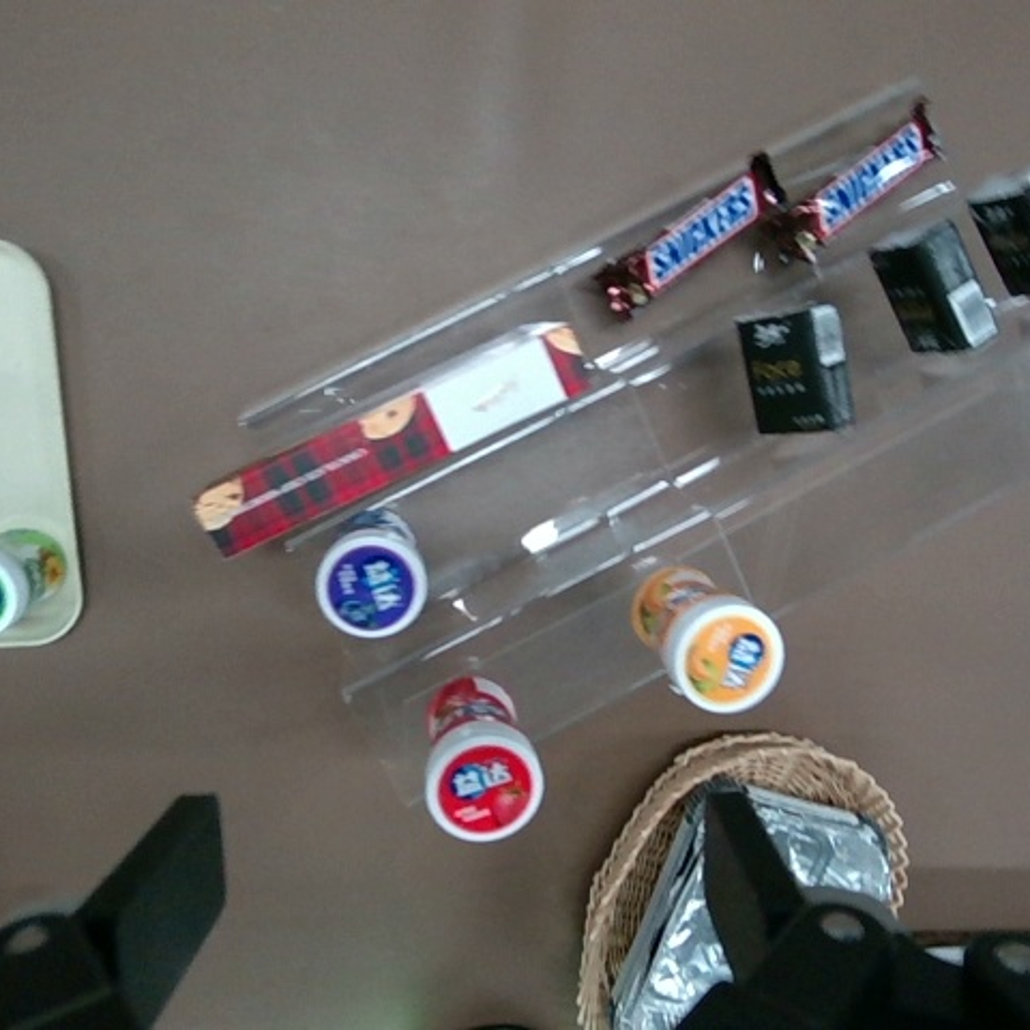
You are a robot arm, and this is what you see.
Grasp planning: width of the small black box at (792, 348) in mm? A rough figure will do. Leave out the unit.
53

